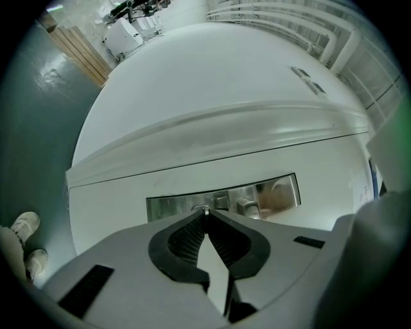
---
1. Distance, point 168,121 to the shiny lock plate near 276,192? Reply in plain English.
Looks like 27.0 centimeters.
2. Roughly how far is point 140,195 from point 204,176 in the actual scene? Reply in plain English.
Looks like 15.9 centimeters.
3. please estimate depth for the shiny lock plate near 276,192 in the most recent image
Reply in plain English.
Maybe 15.6 centimeters.
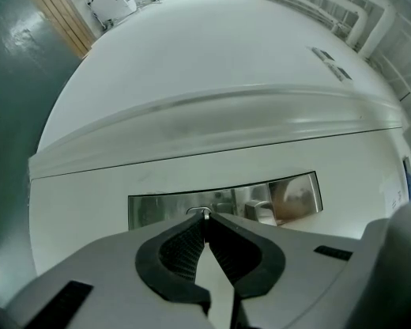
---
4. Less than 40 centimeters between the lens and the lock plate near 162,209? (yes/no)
yes
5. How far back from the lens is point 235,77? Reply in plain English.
Depth: 22.4 centimeters.
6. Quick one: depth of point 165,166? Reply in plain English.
I'd say 19.4 centimeters.
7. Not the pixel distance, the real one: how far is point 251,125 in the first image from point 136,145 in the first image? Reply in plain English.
Approximately 27.0 centimeters.
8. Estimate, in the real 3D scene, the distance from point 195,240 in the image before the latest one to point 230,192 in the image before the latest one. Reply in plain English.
About 10.2 centimeters apart.
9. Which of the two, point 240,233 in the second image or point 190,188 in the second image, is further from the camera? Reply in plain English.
Point 190,188 in the second image is the more distant one.
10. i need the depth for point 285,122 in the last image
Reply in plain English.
It's roughly 18.1 centimeters from the lens.
